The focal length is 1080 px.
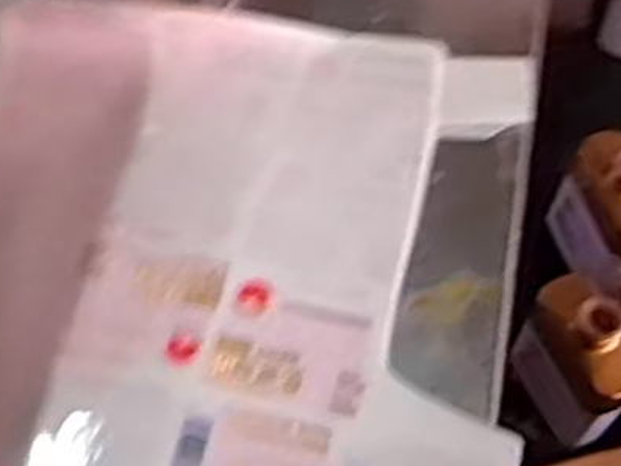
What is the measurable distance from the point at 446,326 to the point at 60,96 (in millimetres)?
232

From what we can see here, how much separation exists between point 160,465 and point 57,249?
0.394ft

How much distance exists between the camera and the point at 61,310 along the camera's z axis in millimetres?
516

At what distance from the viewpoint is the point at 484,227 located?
0.529 m

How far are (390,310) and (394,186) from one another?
2.60 inches

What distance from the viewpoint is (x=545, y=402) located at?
39.23 inches

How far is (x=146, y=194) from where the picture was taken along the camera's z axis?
537mm

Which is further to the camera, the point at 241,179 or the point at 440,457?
the point at 241,179

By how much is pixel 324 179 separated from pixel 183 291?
0.298ft

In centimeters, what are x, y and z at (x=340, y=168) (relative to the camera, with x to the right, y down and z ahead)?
(1.5, -3.3, 54.5)

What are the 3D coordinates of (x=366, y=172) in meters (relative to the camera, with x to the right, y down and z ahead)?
(0.028, -0.030, 0.542)

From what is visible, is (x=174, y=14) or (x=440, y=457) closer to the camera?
(x=440, y=457)

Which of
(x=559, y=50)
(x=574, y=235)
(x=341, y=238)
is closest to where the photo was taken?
(x=341, y=238)

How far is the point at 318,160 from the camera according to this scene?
21.56 inches

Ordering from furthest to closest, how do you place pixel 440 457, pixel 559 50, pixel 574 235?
pixel 559 50 > pixel 574 235 > pixel 440 457

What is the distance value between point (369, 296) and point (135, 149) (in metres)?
0.141

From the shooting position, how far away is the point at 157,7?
57.2 cm

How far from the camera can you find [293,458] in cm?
47.9

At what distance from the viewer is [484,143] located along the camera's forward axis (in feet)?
1.792

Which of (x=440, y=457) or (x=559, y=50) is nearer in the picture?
(x=440, y=457)

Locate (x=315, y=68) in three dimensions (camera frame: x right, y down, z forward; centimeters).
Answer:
(0.2, -8.7, 56.8)

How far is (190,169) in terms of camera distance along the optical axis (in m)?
0.544

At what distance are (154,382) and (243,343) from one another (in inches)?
1.77
